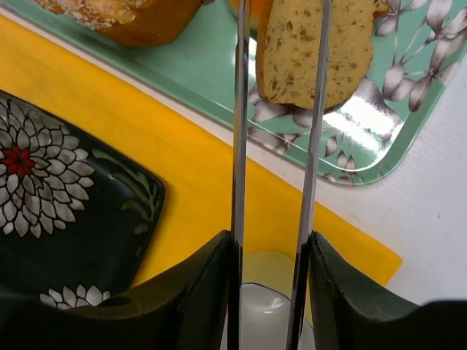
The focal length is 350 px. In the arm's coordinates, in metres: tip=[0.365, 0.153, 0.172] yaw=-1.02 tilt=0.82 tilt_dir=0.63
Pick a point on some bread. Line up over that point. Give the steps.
Bread: at (290, 26)
Going straight down, the gripper lands at: (292, 207)
Error right in the image ≈ 0.000 m
Error up in the image ≈ 0.128 m
Image right, in the arm's axes = (cos(yaw), sin(yaw)) = (cos(-1.02), sin(-1.02)) = (0.523, -0.852)
Image up, in the arm's axes = (-sin(yaw), cos(yaw)) = (0.852, 0.523)
Move = error right × image right + error up × image up = 0.000 × (0.523, -0.852) + 0.128 × (0.852, 0.523) = (0.109, 0.067) m
New position = tip + move = (0.365, 0.153) + (0.109, 0.067) = (0.474, 0.220) m
Distance to move = √(0.109² + 0.067²) = 0.128 m
Lined up before the move (within 0.02 m)? 0.128 ≥ 0.02, so no
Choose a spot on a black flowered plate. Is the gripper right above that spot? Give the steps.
Black flowered plate: at (80, 206)
Going straight down, the gripper lands at: (292, 207)
Error right in the image ≈ -0.189 m
Error up in the image ≈ -0.001 m
Image right, in the arm's axes = (cos(yaw), sin(yaw)) = (cos(-1.02), sin(-1.02)) = (0.523, -0.852)
Image up, in the arm's axes = (-sin(yaw), cos(yaw)) = (0.852, 0.523)
Move = error right × image right + error up × image up = -0.189 × (0.523, -0.852) + (-0.001) × (0.852, 0.523) = (-0.100, 0.161) m
New position = tip + move = (0.365, 0.153) + (-0.100, 0.161) = (0.265, 0.314) m
Distance to move = √((-0.100)² + 0.161²) = 0.190 m
Lined up (within 0.02 m)? 0.190 ≥ 0.02, so no
